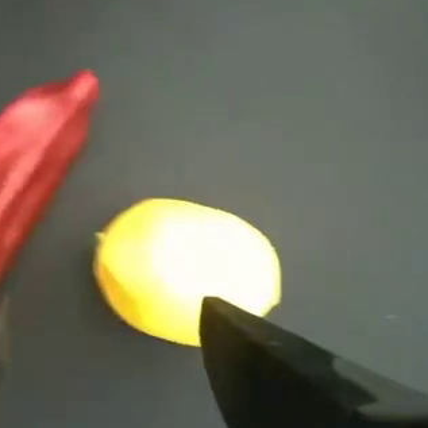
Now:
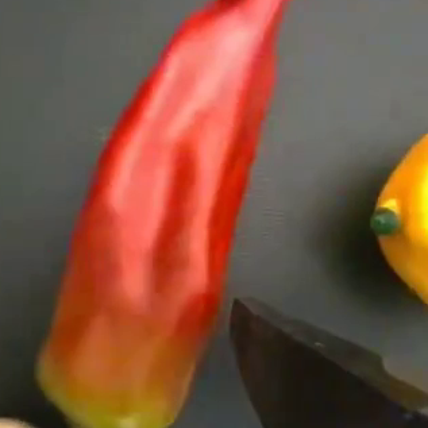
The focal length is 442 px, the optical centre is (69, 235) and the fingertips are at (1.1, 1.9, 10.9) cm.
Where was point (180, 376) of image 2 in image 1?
out of view
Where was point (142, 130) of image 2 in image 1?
out of view
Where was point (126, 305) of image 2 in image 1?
out of view
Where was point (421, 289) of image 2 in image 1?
[105, 292]
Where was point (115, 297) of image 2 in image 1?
out of view
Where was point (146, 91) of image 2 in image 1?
out of view
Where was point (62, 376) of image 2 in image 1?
out of view
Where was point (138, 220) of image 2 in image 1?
out of view
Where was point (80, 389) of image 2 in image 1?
out of view
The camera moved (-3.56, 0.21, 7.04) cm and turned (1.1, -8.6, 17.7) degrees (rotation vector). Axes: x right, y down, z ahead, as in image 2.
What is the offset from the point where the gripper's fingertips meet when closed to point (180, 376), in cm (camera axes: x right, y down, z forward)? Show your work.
Match in image 1: out of view, so can't triangulate
Depth ≈ 11.0 cm
Right of the camera = (x − centre x) × depth / focal length = (180 − 69) × 11.0 / 442 = 2.8 cm
Down from the camera = (y − centre y) × depth / focal length = (376 − 235) × 11.0 / 442 = 3.5 cm
From the fingertips = (right, down, depth) − fingertips = (2.8, 3.5, 11.0) − (1.1, 1.9, 10.9) = (1.7, 1.6, 0.1) cm
Between the fingers? maybe
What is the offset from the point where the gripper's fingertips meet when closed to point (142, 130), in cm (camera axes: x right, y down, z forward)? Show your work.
Match in image 1: out of view, so can't triangulate
Depth ≈ 11.2 cm
Right of the camera = (x − centre x) × depth / focal length = (142 − 69) × 11.2 / 442 = 1.8 cm
Down from the camera = (y − centre y) × depth / focal length = (130 − 235) × 11.2 / 442 = -2.7 cm
From the fingertips = (right, down, depth) − fingertips = (1.8, -2.7, 11.2) − (1.1, 1.9, 10.9) = (0.7, -4.6, 0.3) cm
Between the fingers? no
